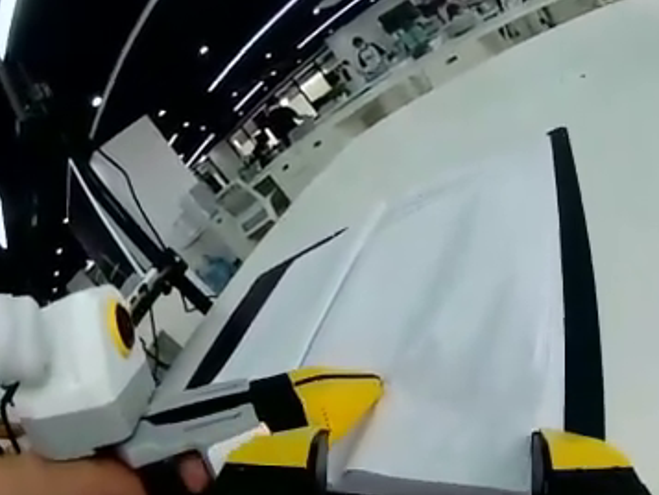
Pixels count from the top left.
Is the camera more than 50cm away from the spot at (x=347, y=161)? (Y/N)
Y
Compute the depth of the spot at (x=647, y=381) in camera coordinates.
9.9cm
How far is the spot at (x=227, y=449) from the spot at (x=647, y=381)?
16.5cm
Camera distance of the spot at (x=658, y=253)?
13.3cm
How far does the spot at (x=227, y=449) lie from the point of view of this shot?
14.1cm
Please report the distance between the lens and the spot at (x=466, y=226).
25.7cm
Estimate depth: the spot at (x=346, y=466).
16.3cm
